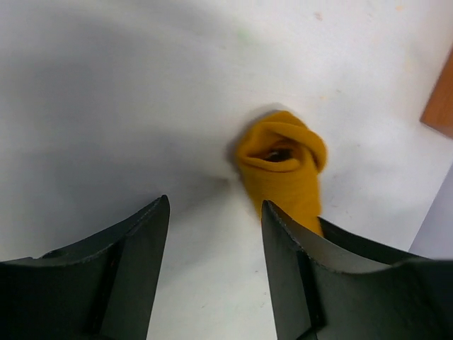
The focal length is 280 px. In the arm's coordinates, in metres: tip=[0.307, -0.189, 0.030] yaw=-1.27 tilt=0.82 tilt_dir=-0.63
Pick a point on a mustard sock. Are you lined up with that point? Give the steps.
Mustard sock: at (280, 155)
Where the gripper would land if lowered vertically: (193, 190)
Offset right in the picture ≈ 0.054 m
Offset up in the picture ≈ 0.015 m
Picture right, in the arm's axes = (cos(yaw), sin(yaw)) = (cos(-1.27), sin(-1.27)) = (0.296, -0.955)
Picture up, in the arm's axes = (-sin(yaw), cos(yaw)) = (0.955, 0.296)
Move = offset right * picture right + offset up * picture up = 0.054 * (0.296, -0.955) + 0.015 * (0.955, 0.296) = (0.030, -0.047) m
Goal = tip + move = (0.307, -0.189) + (0.030, -0.047) = (0.337, -0.236) m
Length of the move = sqrt(0.030^2 + (-0.047)^2) = 0.056 m
Lined up (within 0.02 m)? 0.056 >= 0.02, so no
